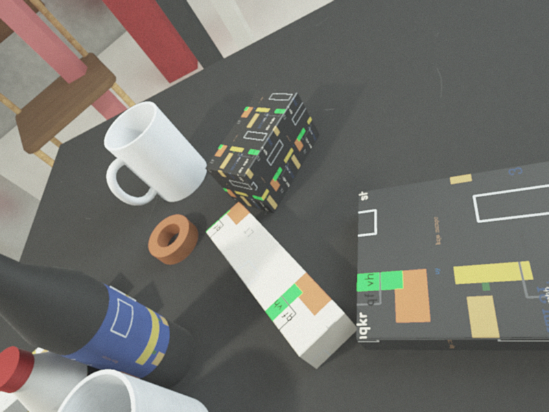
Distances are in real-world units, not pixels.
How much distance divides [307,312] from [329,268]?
0.07 metres

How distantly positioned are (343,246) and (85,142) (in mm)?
580

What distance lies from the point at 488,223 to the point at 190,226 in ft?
1.01

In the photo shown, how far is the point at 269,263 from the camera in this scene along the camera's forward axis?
364 millimetres

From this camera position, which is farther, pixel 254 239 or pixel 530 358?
pixel 254 239

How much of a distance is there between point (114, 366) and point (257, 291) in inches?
5.06

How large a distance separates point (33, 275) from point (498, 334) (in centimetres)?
31.1

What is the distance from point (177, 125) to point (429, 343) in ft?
1.63

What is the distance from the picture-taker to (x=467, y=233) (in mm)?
311

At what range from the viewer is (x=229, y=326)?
39.0 cm

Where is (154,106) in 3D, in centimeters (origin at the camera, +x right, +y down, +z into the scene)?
(-14.3, -11.8, 48.1)

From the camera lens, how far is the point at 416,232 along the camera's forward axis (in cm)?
33.0

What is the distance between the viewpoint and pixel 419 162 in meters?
0.40

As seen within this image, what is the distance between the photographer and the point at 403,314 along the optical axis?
298 millimetres

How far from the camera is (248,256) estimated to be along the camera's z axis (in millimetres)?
379

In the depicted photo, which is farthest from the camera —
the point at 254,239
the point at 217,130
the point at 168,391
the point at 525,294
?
the point at 217,130

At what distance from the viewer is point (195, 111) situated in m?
0.64

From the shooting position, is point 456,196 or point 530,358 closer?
point 530,358

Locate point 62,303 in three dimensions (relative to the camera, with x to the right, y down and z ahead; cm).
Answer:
(-14.7, 6.7, 28.1)

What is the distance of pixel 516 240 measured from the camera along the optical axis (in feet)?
0.96

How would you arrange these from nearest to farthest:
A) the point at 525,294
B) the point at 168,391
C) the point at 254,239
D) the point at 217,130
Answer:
the point at 525,294 → the point at 168,391 → the point at 254,239 → the point at 217,130

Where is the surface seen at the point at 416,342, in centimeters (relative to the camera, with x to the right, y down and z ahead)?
(10.1, 9.7, 29.0)
